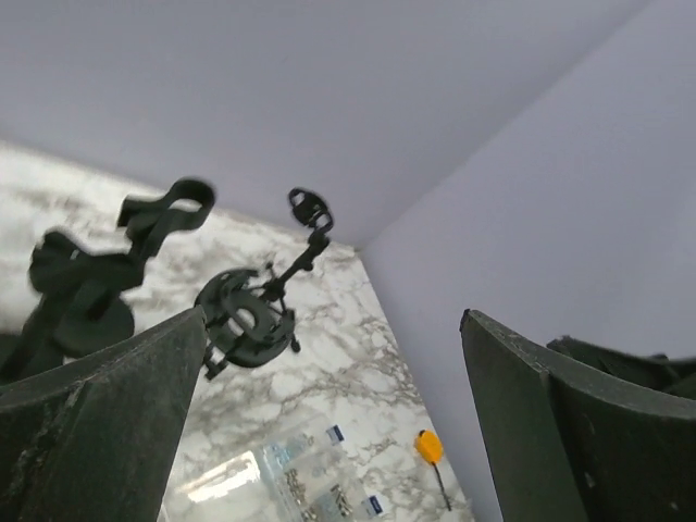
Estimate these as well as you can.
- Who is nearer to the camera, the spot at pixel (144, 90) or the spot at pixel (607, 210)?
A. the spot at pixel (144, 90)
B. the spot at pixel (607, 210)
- A
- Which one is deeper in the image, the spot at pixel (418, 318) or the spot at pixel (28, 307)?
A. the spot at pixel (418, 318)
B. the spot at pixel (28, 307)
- A
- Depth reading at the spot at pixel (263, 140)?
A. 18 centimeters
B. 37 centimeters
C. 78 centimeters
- C
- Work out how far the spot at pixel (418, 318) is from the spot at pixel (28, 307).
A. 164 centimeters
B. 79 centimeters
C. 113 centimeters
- B
